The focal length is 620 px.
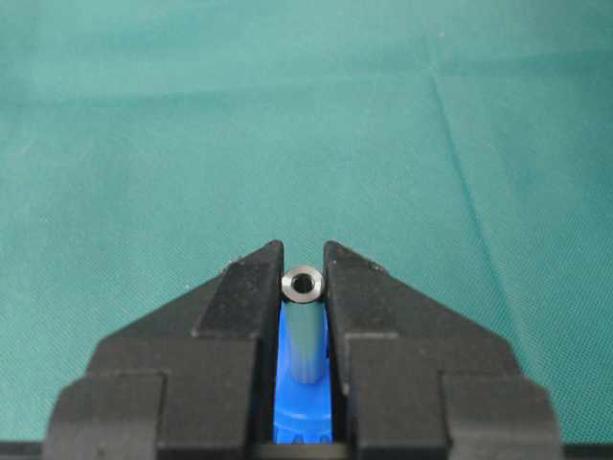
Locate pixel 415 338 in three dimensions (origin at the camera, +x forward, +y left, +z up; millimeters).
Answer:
(96, -17, -15)

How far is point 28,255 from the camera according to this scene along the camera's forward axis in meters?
0.27

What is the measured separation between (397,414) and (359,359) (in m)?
0.01

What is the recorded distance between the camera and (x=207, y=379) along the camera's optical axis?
0.08 m

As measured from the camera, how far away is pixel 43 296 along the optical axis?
0.26 metres

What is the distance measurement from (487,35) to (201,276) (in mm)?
209

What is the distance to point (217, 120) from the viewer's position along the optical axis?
0.31 m

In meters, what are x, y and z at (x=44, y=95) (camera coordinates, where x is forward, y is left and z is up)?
(0.322, 0.134, 0.074)

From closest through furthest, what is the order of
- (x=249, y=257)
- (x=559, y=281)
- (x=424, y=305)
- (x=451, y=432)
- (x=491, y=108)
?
(x=451, y=432), (x=424, y=305), (x=249, y=257), (x=559, y=281), (x=491, y=108)

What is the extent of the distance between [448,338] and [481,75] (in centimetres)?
26.4

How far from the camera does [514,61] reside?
13.13 inches

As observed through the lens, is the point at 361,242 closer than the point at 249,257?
No

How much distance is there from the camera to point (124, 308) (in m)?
0.26

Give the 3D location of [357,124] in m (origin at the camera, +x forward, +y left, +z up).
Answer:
(0.310, -0.027, 0.057)

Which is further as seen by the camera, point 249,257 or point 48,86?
point 48,86

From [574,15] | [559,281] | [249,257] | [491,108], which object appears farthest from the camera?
[574,15]

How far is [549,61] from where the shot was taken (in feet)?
1.09

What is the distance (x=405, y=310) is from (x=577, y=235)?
0.20 m

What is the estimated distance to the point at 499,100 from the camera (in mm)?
319

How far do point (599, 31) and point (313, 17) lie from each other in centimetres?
16.0

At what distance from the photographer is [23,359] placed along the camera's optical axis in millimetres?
246

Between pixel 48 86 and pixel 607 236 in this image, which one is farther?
pixel 48 86

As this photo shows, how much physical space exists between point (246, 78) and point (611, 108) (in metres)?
0.19
